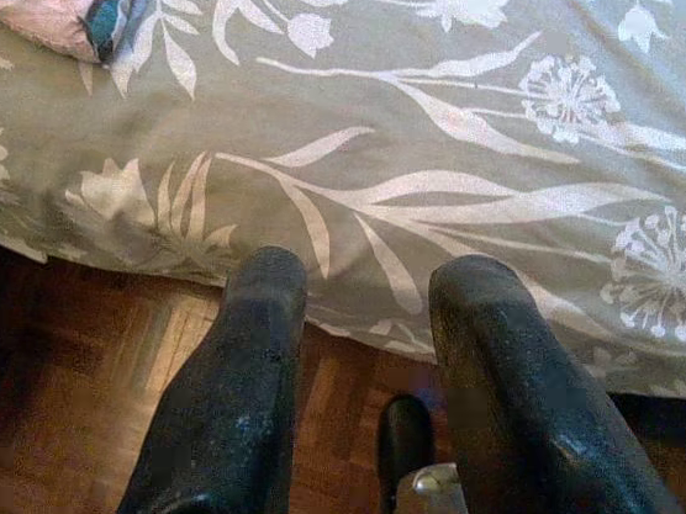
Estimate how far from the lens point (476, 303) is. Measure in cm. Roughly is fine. The camera is 8 cm from point (476, 303).
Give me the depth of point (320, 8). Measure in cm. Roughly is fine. Close to 31 cm.
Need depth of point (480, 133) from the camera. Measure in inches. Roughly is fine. About 12 in.
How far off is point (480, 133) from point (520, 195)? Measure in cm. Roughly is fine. Around 4 cm.
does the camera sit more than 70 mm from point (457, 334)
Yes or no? Yes.
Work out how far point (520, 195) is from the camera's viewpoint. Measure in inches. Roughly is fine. Roughly 11 in from the viewpoint.
